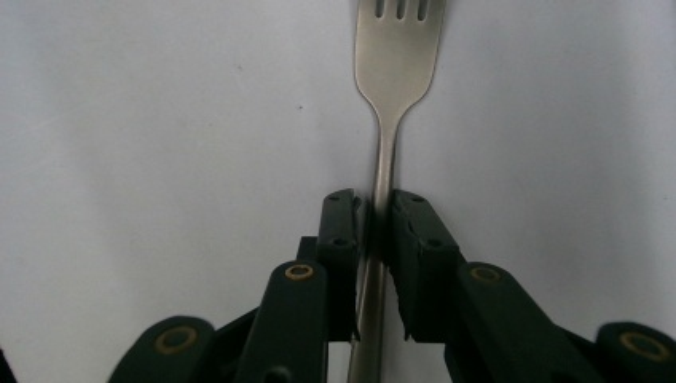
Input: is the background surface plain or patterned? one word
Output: Plain
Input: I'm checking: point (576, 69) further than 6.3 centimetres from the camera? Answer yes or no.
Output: yes
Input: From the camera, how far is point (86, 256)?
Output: It's 11.3 centimetres away.
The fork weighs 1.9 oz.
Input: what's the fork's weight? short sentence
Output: The fork weighs 1.9 oz.
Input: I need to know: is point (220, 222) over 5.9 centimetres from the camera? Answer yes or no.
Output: yes
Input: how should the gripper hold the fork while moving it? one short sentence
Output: Keep a firm grip on the handle so it doesn't twist or slip.
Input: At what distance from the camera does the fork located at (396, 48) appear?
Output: It's about 8.6 centimetres away.
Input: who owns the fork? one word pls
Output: Unknown
